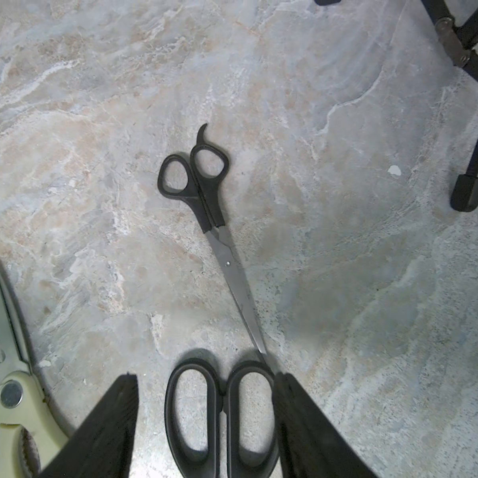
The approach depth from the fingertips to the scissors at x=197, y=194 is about 4.8 in.
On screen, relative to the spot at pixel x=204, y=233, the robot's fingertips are lower.
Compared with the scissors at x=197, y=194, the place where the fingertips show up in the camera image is lower.
